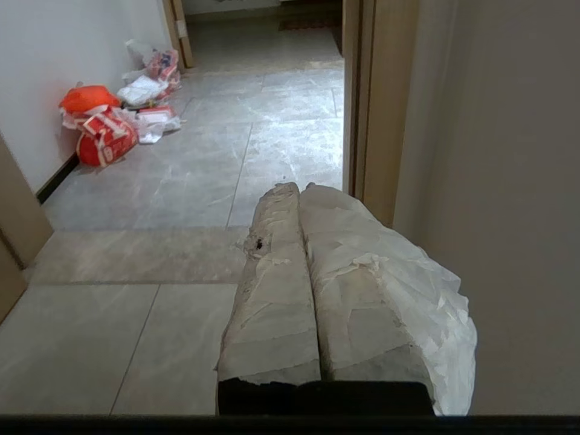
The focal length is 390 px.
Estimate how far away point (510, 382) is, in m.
0.521
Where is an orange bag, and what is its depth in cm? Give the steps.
Location: (84, 97)
Opposite edges: (60, 103), (112, 94)
Size in pixels = sqrt((112 - 60)^2 + (103 - 94)^2) = 53 px
Real size ≈ 20.2 cm
Depth = focal length * real size / size in pixels = 390 * 20.2 / 53 = 148.6 cm
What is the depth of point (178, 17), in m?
2.526
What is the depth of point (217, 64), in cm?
276.4
